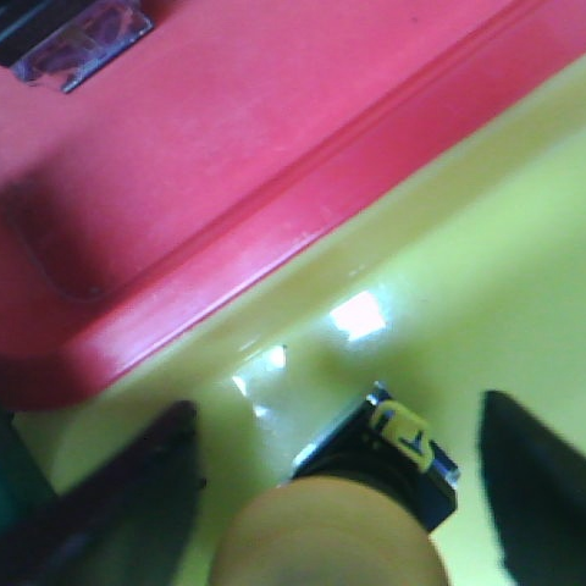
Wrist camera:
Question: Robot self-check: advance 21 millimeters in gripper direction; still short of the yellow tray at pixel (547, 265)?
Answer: yes

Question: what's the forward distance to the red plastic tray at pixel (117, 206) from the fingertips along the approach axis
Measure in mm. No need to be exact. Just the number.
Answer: 67

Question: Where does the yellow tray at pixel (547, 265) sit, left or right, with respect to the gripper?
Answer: right

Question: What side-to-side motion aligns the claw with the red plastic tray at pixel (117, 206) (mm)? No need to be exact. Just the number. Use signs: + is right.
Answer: -64

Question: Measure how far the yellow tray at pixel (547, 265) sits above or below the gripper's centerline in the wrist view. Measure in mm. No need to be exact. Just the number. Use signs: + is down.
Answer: -19

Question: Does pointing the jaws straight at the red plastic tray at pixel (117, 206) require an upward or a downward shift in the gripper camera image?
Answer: up

